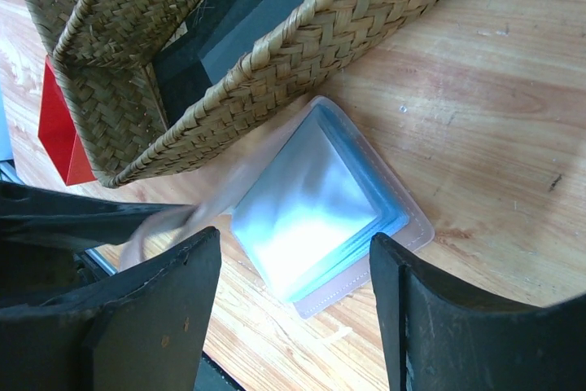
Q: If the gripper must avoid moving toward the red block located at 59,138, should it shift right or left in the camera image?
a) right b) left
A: a
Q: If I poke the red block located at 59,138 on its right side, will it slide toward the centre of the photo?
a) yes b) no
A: b
